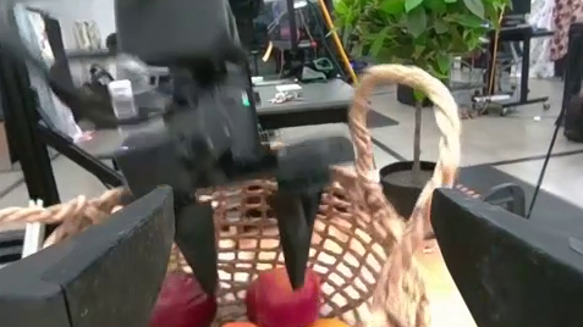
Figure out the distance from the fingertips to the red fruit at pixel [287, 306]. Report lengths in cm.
about 32 centimetres

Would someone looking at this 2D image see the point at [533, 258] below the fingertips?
yes

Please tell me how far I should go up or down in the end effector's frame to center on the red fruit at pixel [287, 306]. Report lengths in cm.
down: 24 centimetres

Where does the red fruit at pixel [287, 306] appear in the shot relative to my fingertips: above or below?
below

